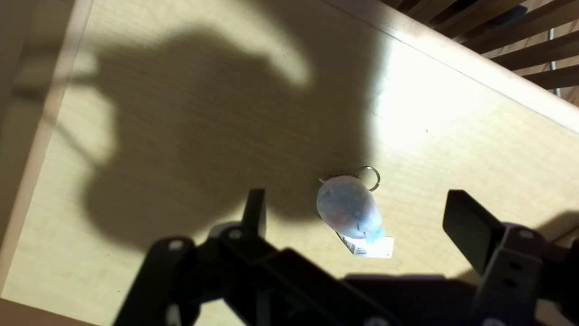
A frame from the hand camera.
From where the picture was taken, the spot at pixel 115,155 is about 14 inches away.
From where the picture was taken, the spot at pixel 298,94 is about 13 inches away.
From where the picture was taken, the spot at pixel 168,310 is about 3 inches away.
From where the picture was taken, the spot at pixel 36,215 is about 15 inches away.
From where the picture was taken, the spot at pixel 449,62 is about 12 inches away.
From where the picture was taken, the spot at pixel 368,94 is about 13 inches away.
